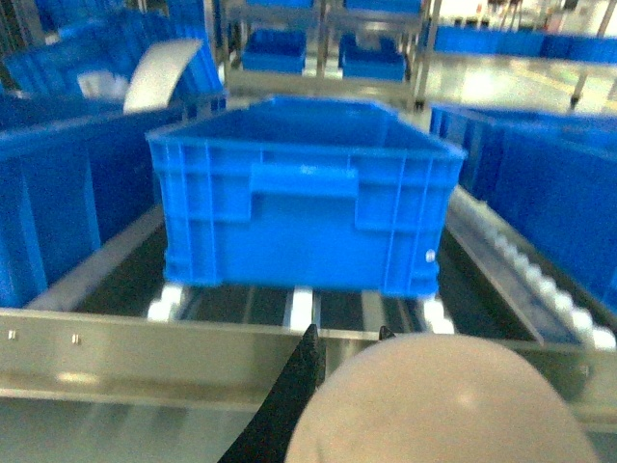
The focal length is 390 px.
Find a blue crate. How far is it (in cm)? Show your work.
Pixel: (285, 197)
Endpoints: (162, 188), (446, 202)
Size in pixels = √((446 - 162)² + (202 - 188)²) = 284 px
Physical size ≈ 28.6 cm
Distance from the camera = focal length · physical size / size in pixels = 390 · 28.6 / 284 = 39.3 cm
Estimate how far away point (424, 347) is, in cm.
8.1
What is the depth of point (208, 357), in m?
0.34
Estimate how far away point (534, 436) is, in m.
0.07
